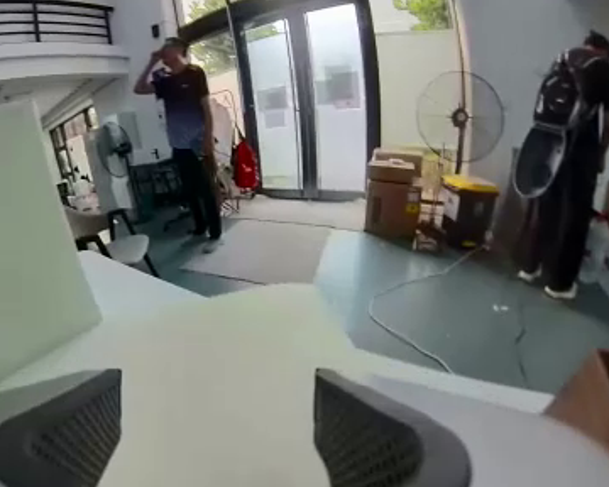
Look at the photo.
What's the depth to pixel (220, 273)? 6.1 feet
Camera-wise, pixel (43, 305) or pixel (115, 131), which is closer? pixel (43, 305)
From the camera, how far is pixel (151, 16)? 8.3 feet
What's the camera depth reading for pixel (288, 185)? 11.4 feet
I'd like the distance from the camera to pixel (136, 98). 10.5 feet
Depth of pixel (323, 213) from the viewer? 9.6 feet
